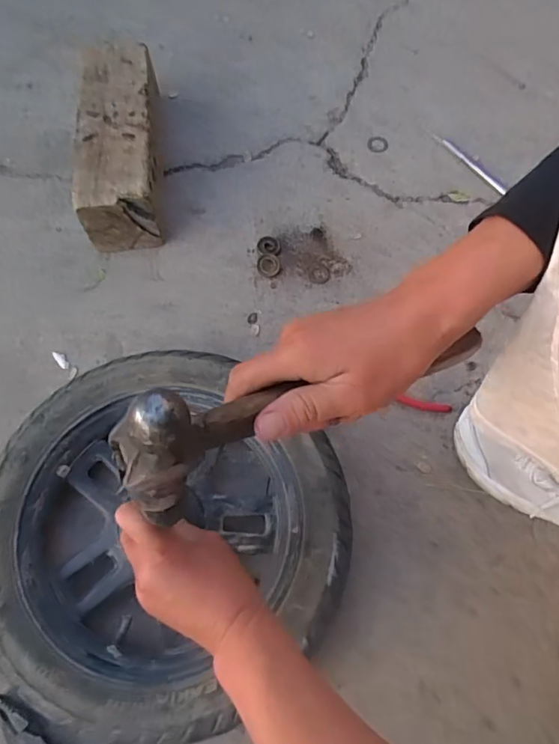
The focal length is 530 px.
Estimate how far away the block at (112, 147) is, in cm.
65.8
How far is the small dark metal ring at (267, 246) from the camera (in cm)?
66.8
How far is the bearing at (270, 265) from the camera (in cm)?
65.3
